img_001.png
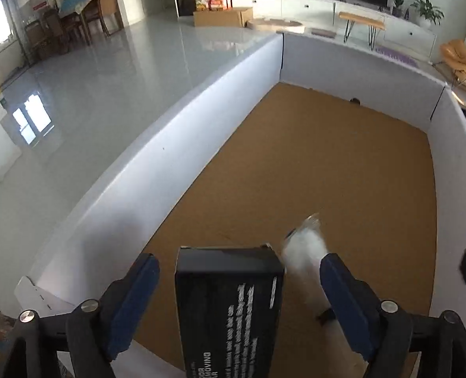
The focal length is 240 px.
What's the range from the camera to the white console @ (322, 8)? about 6.6 ft
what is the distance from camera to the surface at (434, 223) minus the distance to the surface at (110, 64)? about -6.2 ft
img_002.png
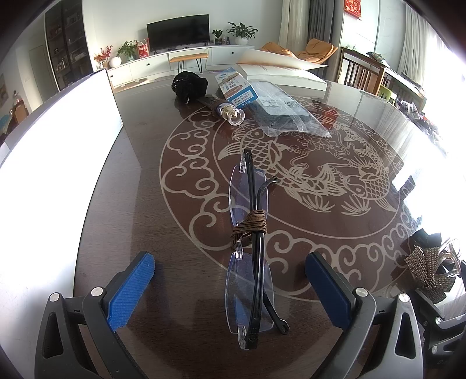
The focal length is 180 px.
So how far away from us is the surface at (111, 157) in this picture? about 0.6 ft
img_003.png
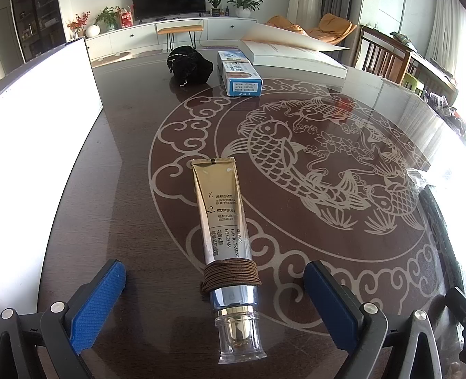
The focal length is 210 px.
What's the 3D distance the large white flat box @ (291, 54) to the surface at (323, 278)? about 1.3 ft
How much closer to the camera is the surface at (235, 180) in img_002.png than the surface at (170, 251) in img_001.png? 0.2 ft
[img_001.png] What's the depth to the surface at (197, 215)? about 0.8 ft
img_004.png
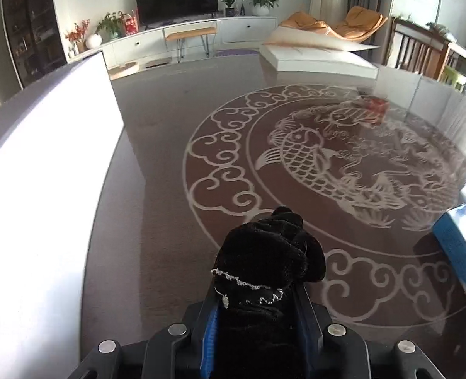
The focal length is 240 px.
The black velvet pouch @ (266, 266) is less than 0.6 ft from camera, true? yes
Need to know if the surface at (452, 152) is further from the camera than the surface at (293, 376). yes
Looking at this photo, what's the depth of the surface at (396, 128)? about 0.8 ft
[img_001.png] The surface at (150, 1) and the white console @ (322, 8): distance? about 9.1 ft
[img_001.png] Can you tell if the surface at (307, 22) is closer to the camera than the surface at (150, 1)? yes
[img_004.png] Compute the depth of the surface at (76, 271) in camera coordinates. about 0.4 ft
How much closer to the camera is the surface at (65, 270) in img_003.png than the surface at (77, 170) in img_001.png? 3.4 ft
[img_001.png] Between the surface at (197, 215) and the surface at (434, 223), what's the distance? about 0.9 ft
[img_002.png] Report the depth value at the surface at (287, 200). about 0.5 ft
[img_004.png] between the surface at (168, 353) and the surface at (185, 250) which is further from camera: the surface at (185, 250)
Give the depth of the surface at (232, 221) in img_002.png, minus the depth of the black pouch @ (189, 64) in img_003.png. -0.4 ft
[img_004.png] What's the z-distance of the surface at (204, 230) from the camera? about 0.5 ft
